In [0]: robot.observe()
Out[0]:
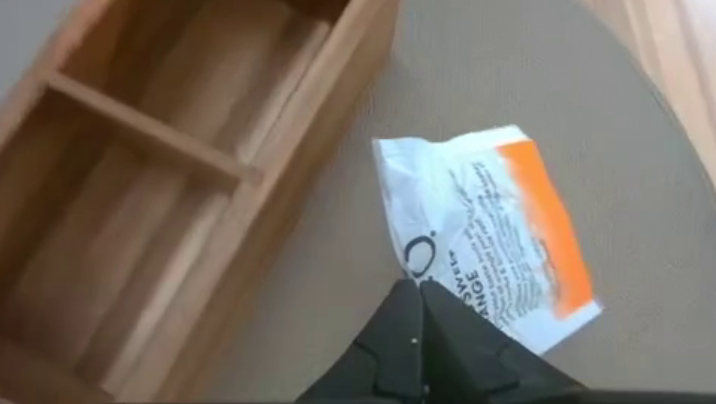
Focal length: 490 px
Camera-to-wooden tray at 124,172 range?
6.8 inches
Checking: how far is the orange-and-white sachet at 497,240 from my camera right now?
5.1 inches
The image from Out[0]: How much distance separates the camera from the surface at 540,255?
5.3 inches
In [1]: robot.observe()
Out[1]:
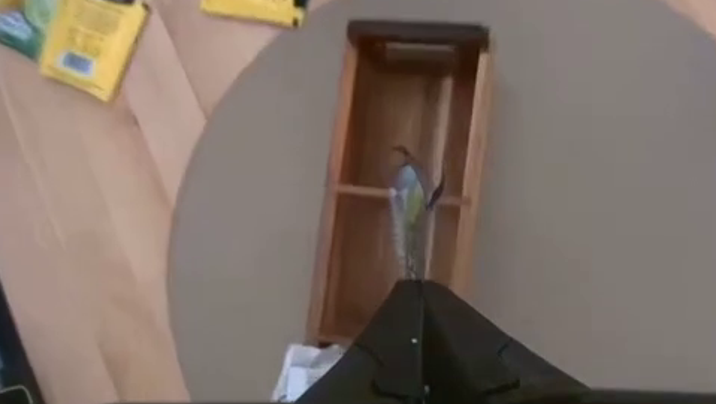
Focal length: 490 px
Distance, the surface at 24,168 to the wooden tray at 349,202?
10.2 inches
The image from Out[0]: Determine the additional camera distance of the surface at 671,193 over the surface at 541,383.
4.9 inches
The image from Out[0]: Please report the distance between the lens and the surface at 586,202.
7.1 inches
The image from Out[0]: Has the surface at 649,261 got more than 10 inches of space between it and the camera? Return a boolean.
False
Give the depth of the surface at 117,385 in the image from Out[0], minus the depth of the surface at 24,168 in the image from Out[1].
-8.2 inches
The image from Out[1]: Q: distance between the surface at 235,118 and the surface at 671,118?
10.3 inches
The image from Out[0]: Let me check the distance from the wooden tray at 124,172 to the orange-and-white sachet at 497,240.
5.1 inches
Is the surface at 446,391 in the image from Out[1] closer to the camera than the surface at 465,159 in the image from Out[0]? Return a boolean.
True
